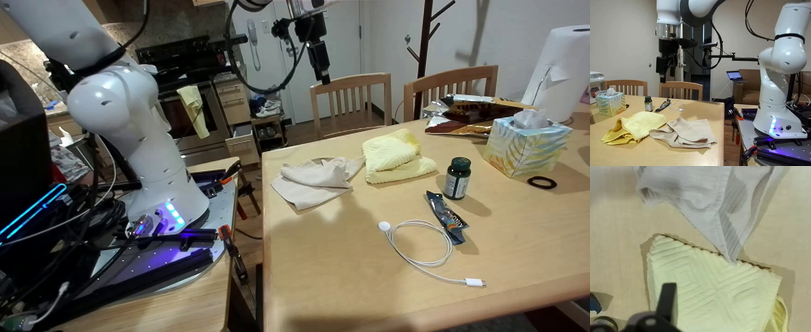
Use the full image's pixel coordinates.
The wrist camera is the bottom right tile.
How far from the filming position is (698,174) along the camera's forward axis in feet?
1.317

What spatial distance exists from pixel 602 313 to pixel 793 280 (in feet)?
1.146

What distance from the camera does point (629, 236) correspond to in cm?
47.7

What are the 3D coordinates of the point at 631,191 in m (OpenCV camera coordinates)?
(-0.104, -0.085, 0.447)

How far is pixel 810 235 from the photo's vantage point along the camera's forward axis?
0.450 meters

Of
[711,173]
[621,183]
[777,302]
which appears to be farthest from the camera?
[777,302]

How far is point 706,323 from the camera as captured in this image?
45.3cm

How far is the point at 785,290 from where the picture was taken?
0.492 metres

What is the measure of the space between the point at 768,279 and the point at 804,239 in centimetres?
8.3

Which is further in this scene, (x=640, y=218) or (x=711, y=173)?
(x=640, y=218)

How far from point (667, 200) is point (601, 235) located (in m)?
0.128

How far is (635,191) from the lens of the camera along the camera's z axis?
1.466 feet

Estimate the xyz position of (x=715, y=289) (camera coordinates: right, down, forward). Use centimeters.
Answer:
(2.3, 6.3, 45.4)

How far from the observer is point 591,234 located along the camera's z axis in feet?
1.580

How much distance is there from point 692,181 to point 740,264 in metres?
0.149

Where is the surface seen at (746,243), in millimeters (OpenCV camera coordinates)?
(73, -8, 465)

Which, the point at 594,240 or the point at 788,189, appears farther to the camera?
the point at 594,240

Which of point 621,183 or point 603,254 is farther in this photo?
point 603,254

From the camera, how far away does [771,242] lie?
18.11 inches

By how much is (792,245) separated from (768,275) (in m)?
0.062

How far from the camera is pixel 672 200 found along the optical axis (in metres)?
0.441

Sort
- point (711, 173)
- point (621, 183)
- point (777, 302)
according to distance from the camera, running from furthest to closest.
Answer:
point (777, 302) → point (621, 183) → point (711, 173)
